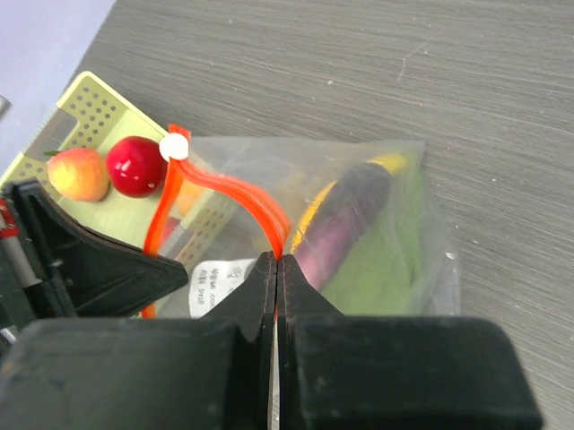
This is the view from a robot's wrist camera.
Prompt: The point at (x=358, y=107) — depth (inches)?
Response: about 16.0 in

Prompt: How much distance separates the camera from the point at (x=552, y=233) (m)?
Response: about 0.309 m

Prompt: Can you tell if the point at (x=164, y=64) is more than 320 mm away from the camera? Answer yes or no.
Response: yes

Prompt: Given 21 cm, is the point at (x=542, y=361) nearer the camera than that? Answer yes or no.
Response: no

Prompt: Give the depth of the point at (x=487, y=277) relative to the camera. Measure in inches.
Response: about 12.5 in

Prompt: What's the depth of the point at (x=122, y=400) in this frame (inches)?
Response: about 1.2 in

